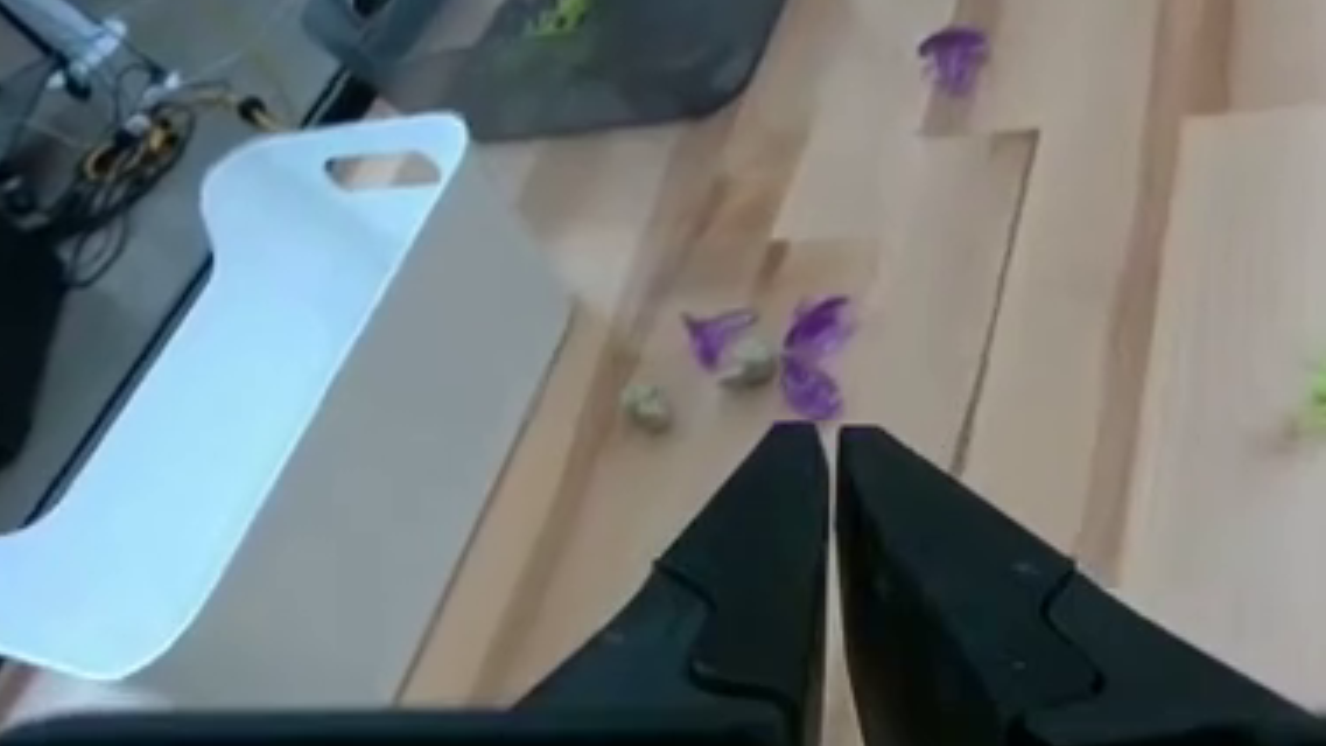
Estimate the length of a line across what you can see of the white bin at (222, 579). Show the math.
True span ~ 17.2 cm
Edge pixels: (119, 684), (484, 184)
Span in the image = sqrt((484 - 119)**2 + (684 - 184)**2) = 619 px
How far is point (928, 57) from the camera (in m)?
0.413
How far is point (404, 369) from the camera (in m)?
0.335
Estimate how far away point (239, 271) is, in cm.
43.0
